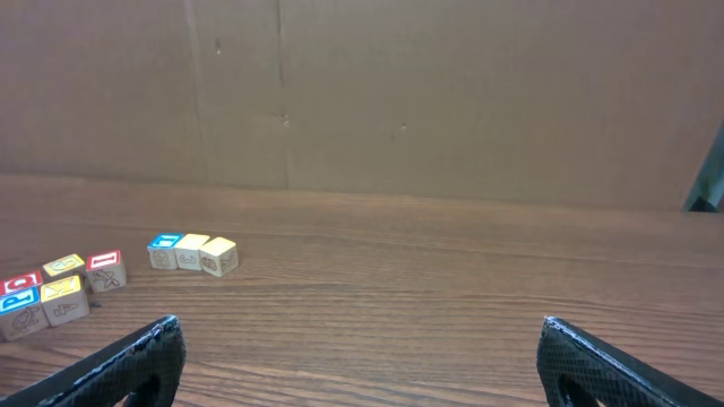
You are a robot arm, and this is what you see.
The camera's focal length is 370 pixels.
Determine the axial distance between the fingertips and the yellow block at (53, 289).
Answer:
about 0.206m
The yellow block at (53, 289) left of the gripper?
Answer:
yes
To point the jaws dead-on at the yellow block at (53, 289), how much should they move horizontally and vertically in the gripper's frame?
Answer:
0.292m to the left / 0.149m down
